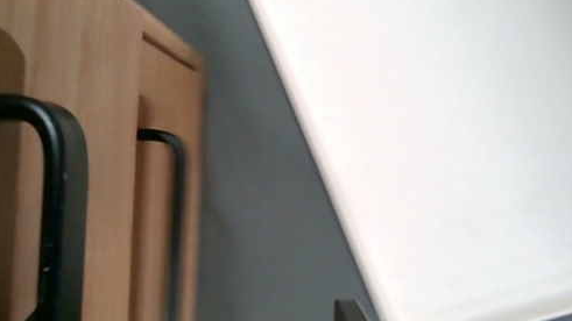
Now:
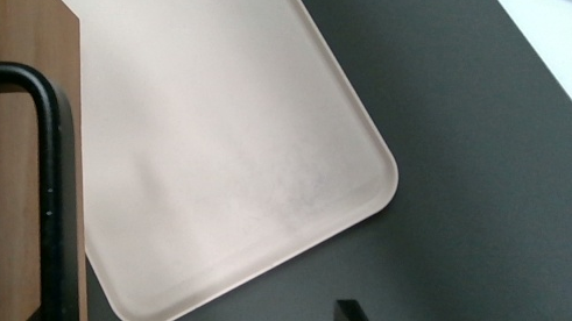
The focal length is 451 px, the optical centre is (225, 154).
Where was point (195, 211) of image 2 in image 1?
[488, 224]
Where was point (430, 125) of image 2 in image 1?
out of view
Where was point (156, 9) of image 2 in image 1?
out of view
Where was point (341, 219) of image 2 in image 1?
out of view
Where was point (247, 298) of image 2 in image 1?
out of view
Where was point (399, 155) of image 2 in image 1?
out of view
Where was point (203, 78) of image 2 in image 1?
[511, 68]
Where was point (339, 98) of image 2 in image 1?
out of view
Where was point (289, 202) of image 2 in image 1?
out of view
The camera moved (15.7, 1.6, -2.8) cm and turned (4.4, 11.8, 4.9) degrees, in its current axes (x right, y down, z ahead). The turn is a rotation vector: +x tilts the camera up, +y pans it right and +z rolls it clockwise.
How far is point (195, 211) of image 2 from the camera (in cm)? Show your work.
In image 1: (488, 224)
Lens distortion: small
Without the rotation = (488, 224) rotated by (-4.4, -11.8, -4.9) degrees = (384, 235)
Disparity in x = 384 - 195 = 189 px
Pixels from centre = 384 - 225 = 159 px
Depth = (focal length * move right - pixels from centre * move ahead) / disparity = (451 * 15.7 - 159 * (-2.8)) / 189 = (7080.7 - (-445.2)) / 189 = 7525.9 / 189 = 39.8 cm
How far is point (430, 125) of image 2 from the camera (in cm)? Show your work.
In image 1: out of view, so can't triangulate
Depth by eye ≈ 38.8 cm
